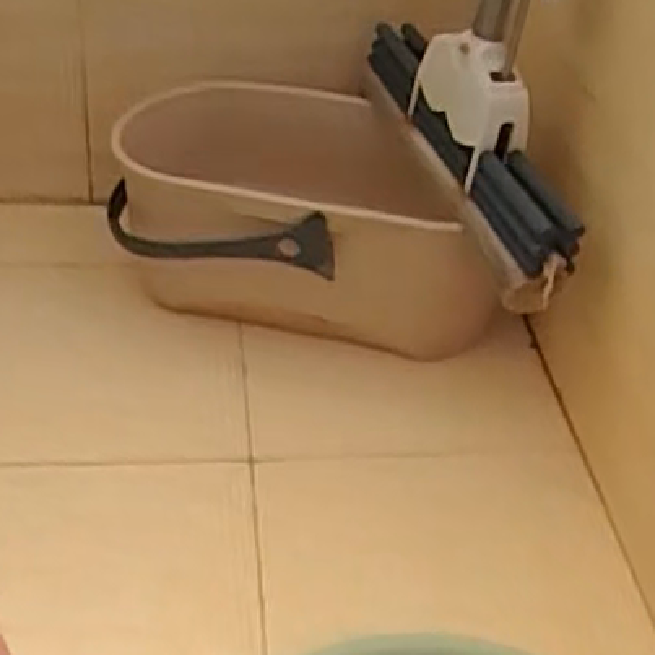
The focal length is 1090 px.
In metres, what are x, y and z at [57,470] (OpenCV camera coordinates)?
(-0.234, 0.123, 0.954)

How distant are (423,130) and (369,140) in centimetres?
8.5

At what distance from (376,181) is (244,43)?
224 millimetres

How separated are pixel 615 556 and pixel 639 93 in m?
0.37

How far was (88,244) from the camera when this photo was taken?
121.6 cm

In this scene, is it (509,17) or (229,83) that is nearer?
(509,17)

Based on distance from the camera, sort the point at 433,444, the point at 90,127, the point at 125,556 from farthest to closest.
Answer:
the point at 90,127, the point at 433,444, the point at 125,556

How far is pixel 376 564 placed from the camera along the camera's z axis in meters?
0.93

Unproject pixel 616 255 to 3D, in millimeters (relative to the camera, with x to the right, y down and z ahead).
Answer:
(246, -61, 933)

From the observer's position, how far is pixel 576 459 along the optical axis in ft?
3.20

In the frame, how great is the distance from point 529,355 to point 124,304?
1.368 ft

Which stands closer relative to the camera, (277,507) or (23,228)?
(277,507)

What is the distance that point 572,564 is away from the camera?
0.90 m

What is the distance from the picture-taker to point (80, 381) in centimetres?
104.6

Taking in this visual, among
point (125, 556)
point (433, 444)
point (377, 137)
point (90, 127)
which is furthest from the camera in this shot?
point (90, 127)

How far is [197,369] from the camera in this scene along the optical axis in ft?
3.44

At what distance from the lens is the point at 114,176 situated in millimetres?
1236

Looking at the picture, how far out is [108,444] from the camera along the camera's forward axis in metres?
0.97

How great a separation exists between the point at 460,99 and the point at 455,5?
10.24 inches

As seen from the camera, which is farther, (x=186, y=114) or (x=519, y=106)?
(x=186, y=114)

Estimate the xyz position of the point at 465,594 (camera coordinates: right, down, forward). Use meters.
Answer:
(0.110, 0.211, 0.901)

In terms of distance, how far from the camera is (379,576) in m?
0.92

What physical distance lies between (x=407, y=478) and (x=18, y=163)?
609mm
